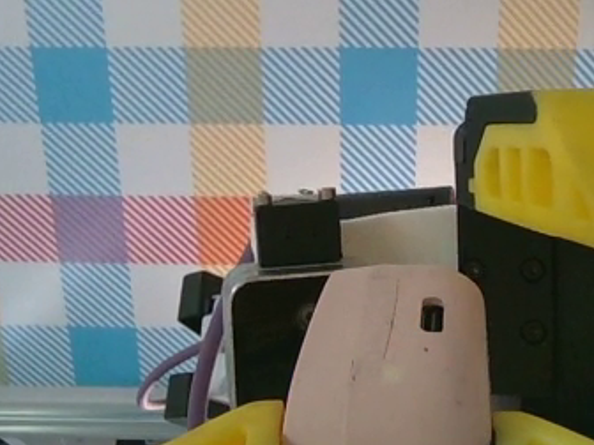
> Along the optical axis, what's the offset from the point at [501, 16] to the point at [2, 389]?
24.4 centimeters
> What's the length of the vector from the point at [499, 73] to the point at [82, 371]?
64.6 centimeters
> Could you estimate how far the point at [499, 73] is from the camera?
74.6 centimeters
